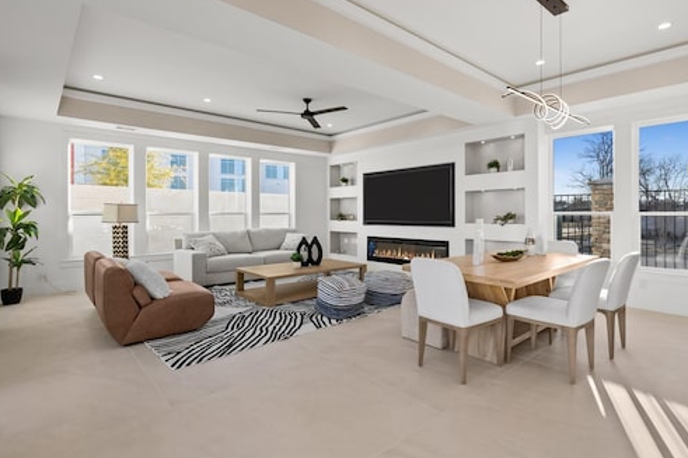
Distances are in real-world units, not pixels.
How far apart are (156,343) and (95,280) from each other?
0.95 meters

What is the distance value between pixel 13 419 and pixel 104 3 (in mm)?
2557

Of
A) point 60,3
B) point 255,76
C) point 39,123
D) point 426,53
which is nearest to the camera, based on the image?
point 60,3

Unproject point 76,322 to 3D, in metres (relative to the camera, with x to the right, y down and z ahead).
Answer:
(-2.74, 0.96, 4.47)

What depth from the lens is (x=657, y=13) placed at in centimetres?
323

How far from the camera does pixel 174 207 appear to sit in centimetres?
725

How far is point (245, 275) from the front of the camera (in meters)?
5.75

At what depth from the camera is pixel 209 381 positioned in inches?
115

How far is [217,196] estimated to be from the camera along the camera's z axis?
777 cm

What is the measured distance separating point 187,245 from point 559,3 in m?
5.81

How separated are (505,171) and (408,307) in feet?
11.0

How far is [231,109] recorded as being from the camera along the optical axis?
6614 millimetres

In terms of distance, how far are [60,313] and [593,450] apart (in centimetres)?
523

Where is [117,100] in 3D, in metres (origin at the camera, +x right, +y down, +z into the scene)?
(-3.18, -1.83, 5.98)

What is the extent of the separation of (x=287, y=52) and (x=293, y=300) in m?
2.92

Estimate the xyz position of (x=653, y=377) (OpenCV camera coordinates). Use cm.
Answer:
(218, 104, 283)

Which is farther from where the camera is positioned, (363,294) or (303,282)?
(303,282)

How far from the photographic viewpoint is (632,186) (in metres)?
4.78

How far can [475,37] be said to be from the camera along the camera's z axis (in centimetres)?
378

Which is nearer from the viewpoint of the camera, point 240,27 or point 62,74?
point 240,27

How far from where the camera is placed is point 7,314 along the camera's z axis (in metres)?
4.83

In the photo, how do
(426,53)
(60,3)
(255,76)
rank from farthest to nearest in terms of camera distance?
(255,76) > (426,53) > (60,3)
